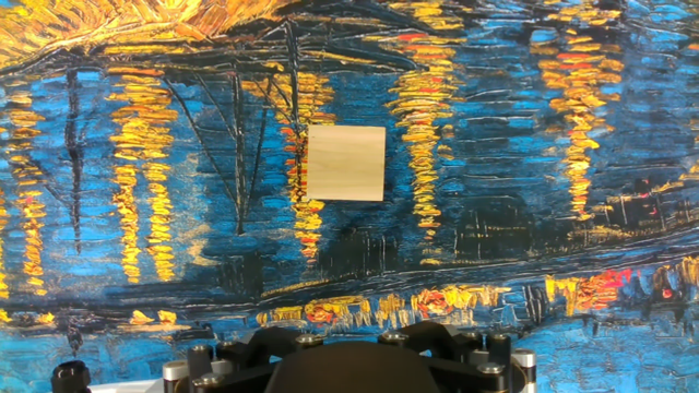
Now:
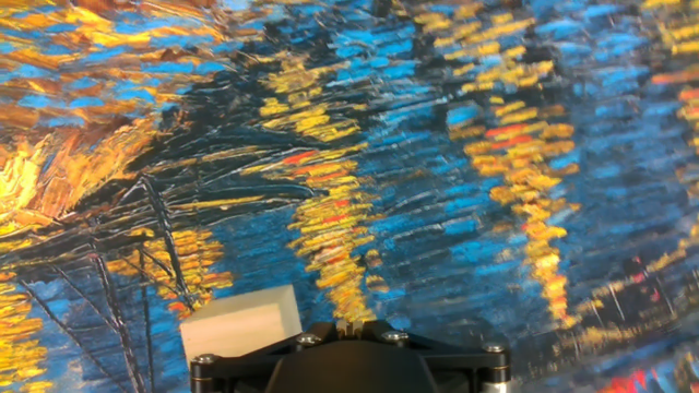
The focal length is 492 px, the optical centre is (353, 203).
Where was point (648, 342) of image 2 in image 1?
[640, 244]
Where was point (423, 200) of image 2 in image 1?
[498, 95]
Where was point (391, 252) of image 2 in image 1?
[463, 130]
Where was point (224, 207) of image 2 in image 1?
[343, 62]
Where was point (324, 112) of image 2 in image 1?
[439, 7]
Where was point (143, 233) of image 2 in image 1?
[275, 66]
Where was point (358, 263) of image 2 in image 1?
[436, 131]
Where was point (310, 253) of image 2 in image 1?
[403, 112]
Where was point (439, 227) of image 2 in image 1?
[505, 119]
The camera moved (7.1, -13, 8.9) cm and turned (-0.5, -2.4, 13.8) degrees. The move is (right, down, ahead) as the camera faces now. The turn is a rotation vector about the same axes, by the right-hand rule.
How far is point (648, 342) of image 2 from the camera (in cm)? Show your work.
Match in image 1: (640, 244)
Lens distortion: small
Without the rotation = (640, 244) rotated by (0.5, 2.4, -13.8) degrees = (669, 167)
Disparity in y = 167 − 342 = -175 px
Pixels from centre = 167 − 203 = -36 px
Depth = (focal length × move down − pixels from centre × move ahead) / disparity = (492 × (-13) − (-36) × 8.9) / (-175) = (-6396 − (-320.4)) / (-175) = -6075.6 / (-175) = 34.7 cm
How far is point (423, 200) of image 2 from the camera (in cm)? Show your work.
Match in image 1: (498, 95)
Lens distortion: small
Without the rotation = (498, 95) rotated by (0.5, 2.4, -13.8) degrees = (490, 55)
Disparity in y = 55 − 200 = -145 px
Pixels from centre = 55 − 203 = -148 px
Depth = (focal length × move down − pixels from centre × move ahead) / disparity = (492 × (-13) − (-148) × 8.9) / (-145) = (-6396 − (-1317.2)) / (-145) = -5078.8 / (-145) = 35.0 cm
